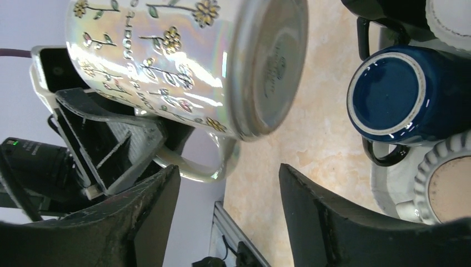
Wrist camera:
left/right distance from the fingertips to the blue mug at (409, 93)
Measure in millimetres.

138 millimetres right.

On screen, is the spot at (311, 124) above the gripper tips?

Yes.

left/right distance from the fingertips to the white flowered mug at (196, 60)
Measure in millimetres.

11 millimetres left.

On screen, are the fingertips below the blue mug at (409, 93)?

Yes.

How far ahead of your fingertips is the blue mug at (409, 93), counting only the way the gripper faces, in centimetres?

6.2 centimetres.

